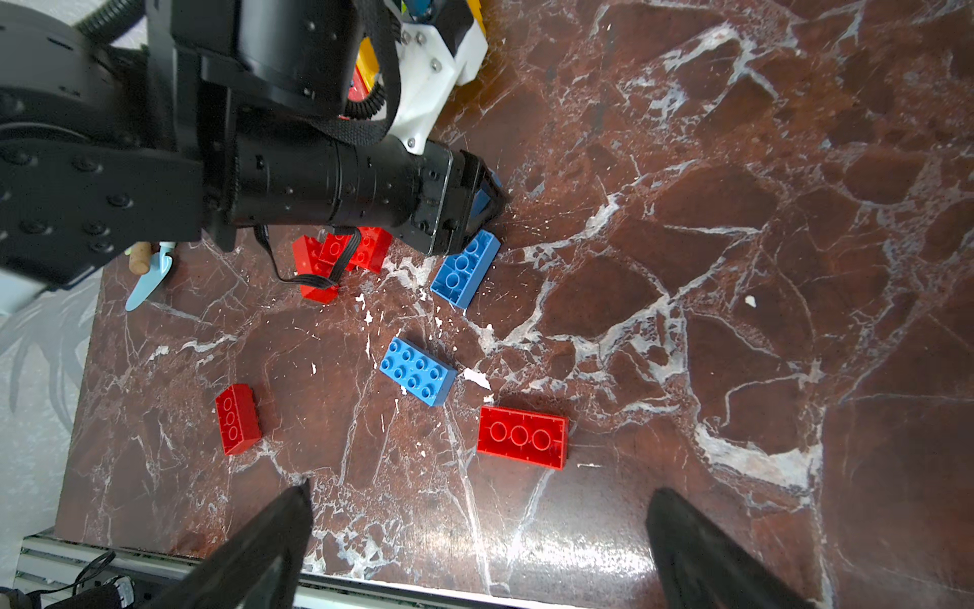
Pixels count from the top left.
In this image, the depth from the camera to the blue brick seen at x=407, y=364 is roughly 30.0 centimeters.
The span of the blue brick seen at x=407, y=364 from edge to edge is 3.3 centimeters.
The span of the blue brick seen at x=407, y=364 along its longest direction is 6.6 centimeters.
